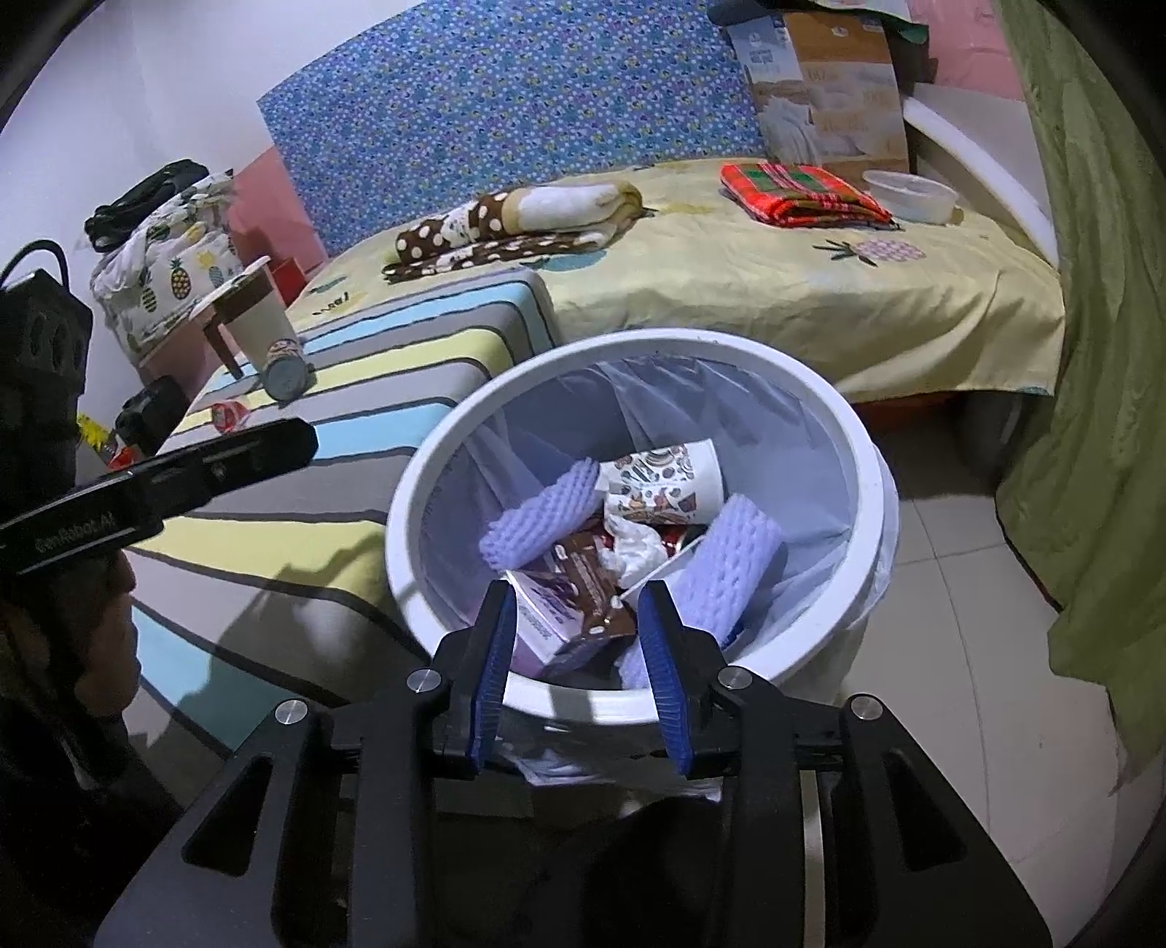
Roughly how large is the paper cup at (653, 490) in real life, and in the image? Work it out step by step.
Physical span: about 7.9 cm
Edges: (605, 499), (722, 479)
Apparent span = sqrt((722 - 605)^2 + (499 - 479)^2) = 119 px
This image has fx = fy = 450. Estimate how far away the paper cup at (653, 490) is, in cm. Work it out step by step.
Depth = focal length * physical span / apparent span = 450 * 7.9 / 119 = 29.9 cm
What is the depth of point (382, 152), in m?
1.14
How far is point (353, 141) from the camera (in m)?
1.09
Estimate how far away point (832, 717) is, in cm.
6.6
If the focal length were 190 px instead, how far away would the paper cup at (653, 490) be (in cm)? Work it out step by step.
Depth = focal length * physical span / apparent span = 190 * 7.9 / 119 = 12.6 cm
